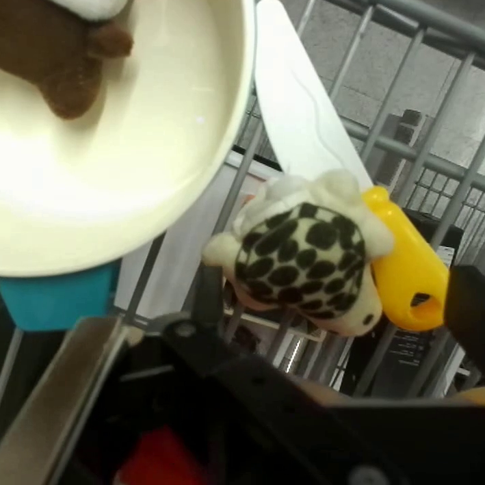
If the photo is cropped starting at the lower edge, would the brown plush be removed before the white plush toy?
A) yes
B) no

B

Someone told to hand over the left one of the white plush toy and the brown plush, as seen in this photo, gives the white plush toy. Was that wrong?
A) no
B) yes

B

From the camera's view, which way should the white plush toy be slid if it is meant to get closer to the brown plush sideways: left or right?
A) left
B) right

A

